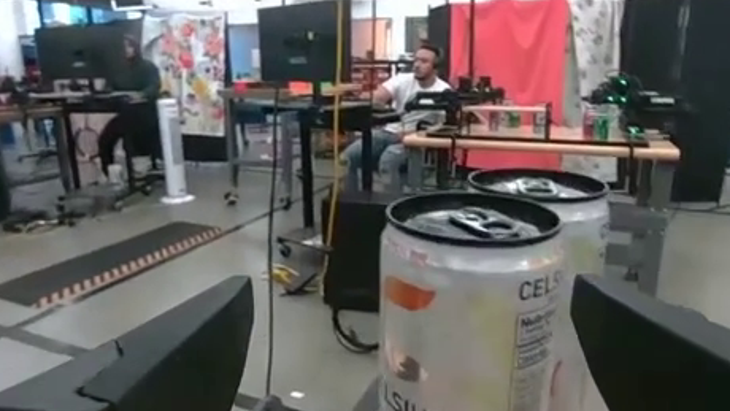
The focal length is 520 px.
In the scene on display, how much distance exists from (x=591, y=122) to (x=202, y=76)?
159.46 inches

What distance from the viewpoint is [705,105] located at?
12.710ft

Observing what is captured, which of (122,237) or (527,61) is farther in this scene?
(527,61)

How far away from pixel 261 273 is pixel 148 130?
230.0 centimetres

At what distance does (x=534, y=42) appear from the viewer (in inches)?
155.99

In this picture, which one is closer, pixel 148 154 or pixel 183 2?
pixel 148 154

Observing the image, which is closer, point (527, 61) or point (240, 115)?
point (527, 61)

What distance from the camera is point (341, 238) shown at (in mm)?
2344

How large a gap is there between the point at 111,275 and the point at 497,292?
3202mm

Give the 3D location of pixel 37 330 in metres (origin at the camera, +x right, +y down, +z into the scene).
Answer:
(-1.498, 0.572, 2.345)

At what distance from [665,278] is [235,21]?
4.333m

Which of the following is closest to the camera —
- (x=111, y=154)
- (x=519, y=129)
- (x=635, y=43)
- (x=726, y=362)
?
(x=726, y=362)

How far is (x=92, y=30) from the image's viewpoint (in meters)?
3.823

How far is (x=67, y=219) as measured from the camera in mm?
3903

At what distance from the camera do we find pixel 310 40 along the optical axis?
8.721ft

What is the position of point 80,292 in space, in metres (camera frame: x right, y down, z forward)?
(-1.509, 0.462, 2.723)

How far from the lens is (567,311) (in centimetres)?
18.8

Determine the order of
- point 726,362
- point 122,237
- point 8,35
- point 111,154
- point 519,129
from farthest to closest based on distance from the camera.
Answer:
point 8,35
point 111,154
point 122,237
point 519,129
point 726,362

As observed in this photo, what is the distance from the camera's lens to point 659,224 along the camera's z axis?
2236 millimetres

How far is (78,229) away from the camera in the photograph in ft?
12.279

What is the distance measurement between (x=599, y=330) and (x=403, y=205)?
0.087 m

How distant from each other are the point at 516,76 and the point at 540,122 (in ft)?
5.499

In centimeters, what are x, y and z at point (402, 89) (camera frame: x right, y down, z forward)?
(22.2, -68.9, 305.4)
